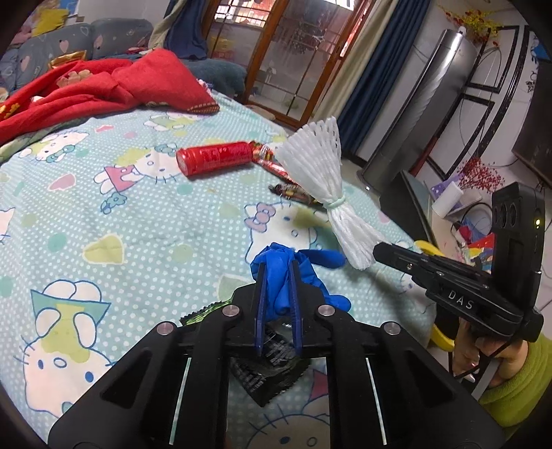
- Is pixel (393, 209) less than 70 cm out from the lens?
= no
- Is pixel (250, 362) less than 20 cm out from the lens?
= yes
- Is pixel (309, 334) less than 20 cm out from the lens?
= yes
- Is pixel (152, 124) less than 10 cm out from the lens?
= no
- Is pixel (141, 351) less than 12 cm out from the lens?
= yes
